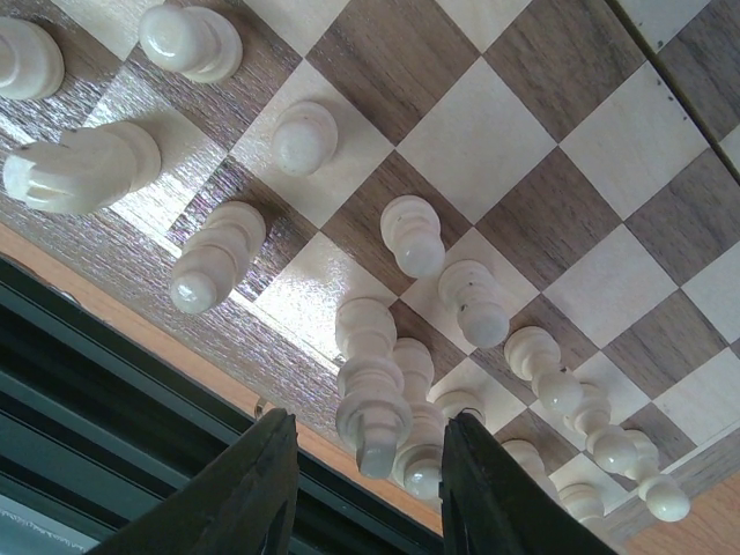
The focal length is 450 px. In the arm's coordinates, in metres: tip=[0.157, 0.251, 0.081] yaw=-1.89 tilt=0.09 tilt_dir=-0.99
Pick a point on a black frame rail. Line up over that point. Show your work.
Black frame rail: at (104, 393)
Spot straight below the gripper: (375, 437)
Error right in the image ≈ -0.110 m
Error up in the image ≈ -0.049 m (as if seen from straight overhead; perspective puts the point's pixel above the landing spot)
Image right, in the arm's axes = (cos(yaw), sin(yaw)) = (cos(-1.89), sin(-1.89)) = (-0.314, -0.949)
Image up, in the arm's axes = (-sin(yaw), cos(yaw)) = (0.949, -0.314)
Move = error right × image right + error up × image up = -0.110 × (-0.314, -0.949) + (-0.049) × (0.949, -0.314) = (-0.012, 0.120) m
New position = tip + move = (0.157, 0.251) + (-0.012, 0.120) = (0.145, 0.371) m
Distance to move = √((-0.012)² + 0.120²) = 0.121 m
Lined up to begin with (within 0.02 m)? 0.121 ≥ 0.02, so no
